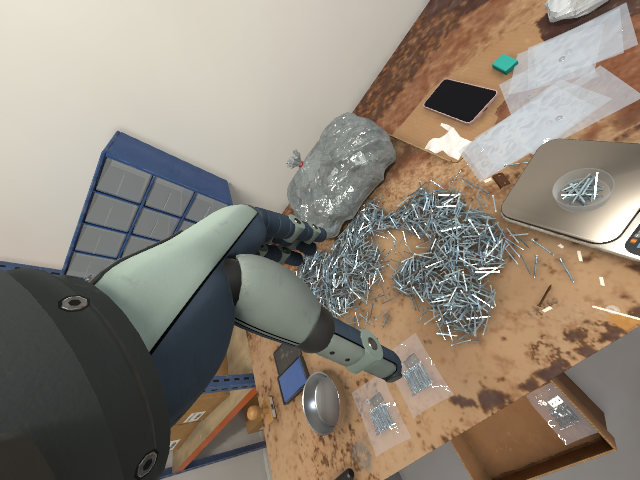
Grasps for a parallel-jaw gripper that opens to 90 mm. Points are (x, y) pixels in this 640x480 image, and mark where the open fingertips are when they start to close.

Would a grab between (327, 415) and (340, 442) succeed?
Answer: Yes

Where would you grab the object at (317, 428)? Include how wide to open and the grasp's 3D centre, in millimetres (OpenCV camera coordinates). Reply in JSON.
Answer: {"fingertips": [[318, 365], [320, 390]], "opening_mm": 53, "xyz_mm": [-2, 329, 578]}

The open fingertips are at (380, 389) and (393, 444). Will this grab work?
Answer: Yes

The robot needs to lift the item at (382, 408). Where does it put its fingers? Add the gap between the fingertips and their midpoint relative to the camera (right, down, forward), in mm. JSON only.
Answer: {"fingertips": [[377, 390], [392, 444]], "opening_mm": 82, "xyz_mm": [120, 328, 449]}

